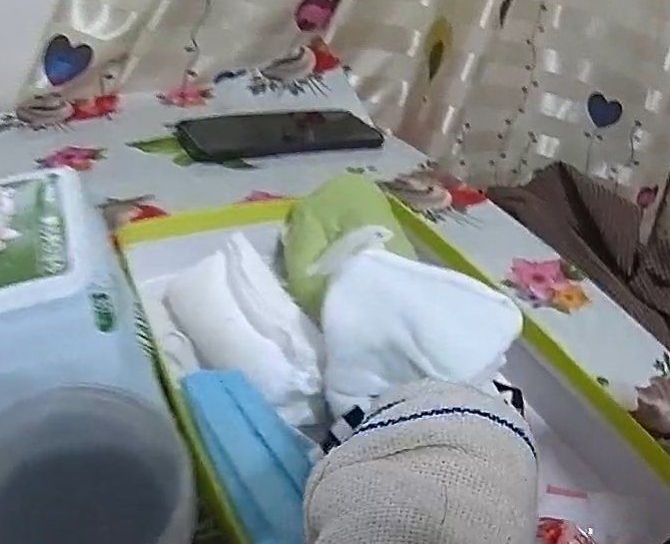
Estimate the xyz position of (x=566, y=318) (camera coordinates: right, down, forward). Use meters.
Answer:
(0.130, 0.023, 0.331)

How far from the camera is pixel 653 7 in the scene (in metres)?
0.65

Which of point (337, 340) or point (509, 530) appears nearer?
point (509, 530)

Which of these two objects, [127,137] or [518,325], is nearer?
[518,325]

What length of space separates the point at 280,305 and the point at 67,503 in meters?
0.13

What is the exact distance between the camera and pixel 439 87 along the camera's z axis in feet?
2.11

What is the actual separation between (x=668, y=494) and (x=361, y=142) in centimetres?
38.1

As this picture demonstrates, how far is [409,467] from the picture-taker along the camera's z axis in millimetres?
106

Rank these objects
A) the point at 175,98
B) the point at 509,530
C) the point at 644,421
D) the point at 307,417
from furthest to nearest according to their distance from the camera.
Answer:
the point at 175,98 > the point at 644,421 > the point at 307,417 > the point at 509,530

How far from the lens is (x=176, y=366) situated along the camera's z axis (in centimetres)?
25.6

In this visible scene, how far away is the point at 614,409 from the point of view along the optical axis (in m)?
0.22

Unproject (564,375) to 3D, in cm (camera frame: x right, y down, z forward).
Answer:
(9.7, 4.2, 24.6)

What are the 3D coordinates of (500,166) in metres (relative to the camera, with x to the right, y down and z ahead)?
(0.220, -0.150, 0.820)

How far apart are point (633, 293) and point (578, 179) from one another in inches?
6.27

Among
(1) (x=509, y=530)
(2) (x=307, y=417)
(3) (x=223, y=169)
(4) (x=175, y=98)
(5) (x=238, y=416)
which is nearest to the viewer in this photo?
(1) (x=509, y=530)

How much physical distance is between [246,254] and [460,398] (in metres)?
0.17

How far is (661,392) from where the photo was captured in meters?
0.29

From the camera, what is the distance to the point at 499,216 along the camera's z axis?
0.42 m

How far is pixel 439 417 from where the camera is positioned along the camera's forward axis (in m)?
0.12

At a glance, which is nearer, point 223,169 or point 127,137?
point 223,169

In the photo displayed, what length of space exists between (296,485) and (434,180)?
336mm

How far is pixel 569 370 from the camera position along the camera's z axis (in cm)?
24.4

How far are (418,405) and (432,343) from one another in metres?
0.07
